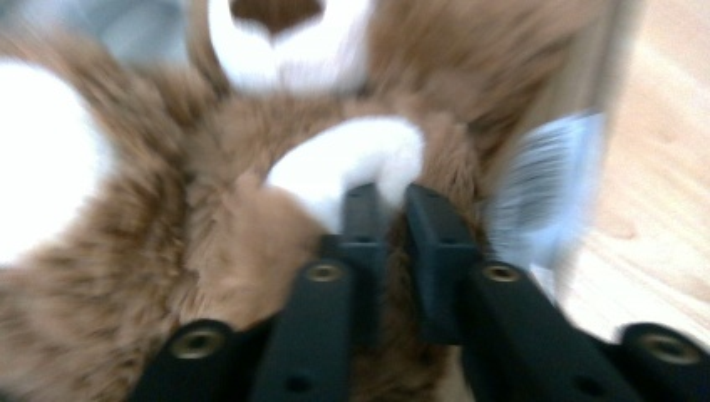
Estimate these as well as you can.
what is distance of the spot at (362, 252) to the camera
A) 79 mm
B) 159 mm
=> A
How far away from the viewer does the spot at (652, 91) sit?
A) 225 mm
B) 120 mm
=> A
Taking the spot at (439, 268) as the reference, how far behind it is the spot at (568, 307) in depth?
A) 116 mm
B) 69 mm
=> A
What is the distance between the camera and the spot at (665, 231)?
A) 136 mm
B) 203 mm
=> B
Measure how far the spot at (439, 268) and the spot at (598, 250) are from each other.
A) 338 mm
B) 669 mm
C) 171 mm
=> C
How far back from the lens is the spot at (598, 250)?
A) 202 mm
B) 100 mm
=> A
